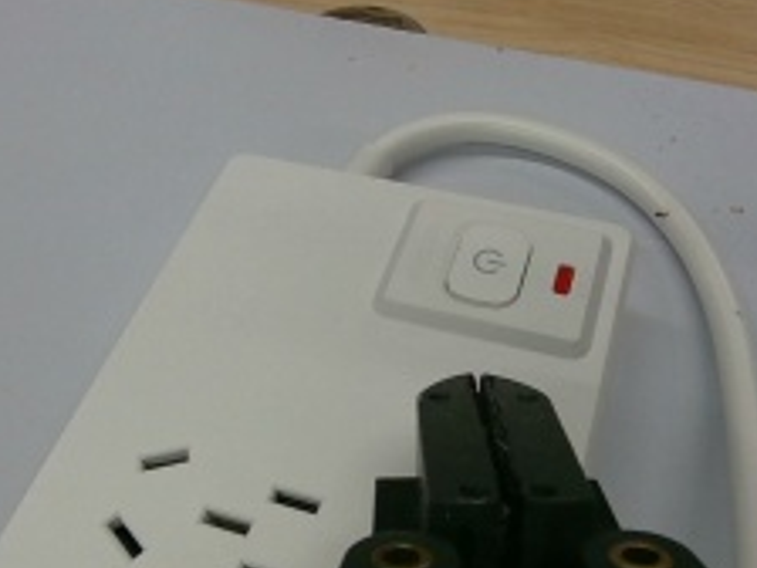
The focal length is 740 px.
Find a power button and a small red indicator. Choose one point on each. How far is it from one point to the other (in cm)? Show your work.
Power button: at (481, 282), depth ≈ 13.4 cm
Small red indicator: at (566, 268), depth ≈ 13.5 cm
Offset across the image ≈ 1.6 cm
Depth offset = 13.5 - 13.4 = 0.1 cm
Straight-line distance = √(offset across the image² + depth offset²) = √(1.6² + 0.1²) = 1.6 cm
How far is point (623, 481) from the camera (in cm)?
14.2
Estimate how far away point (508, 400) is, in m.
0.09
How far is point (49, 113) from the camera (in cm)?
20.3
